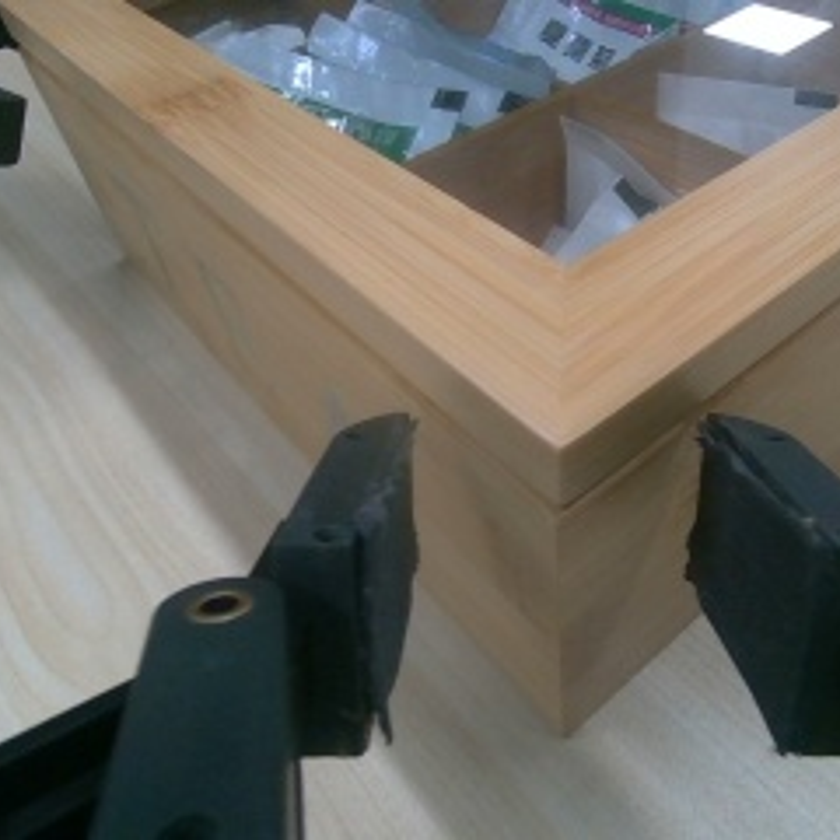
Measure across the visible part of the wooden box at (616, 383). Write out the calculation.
True span ≈ 13.3 cm
Opposite edges: (616, 68), (616, 687)
Span in pixels = 687 - 68 = 619 px
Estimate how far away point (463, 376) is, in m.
0.081
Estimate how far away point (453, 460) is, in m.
0.097
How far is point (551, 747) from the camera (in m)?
0.147
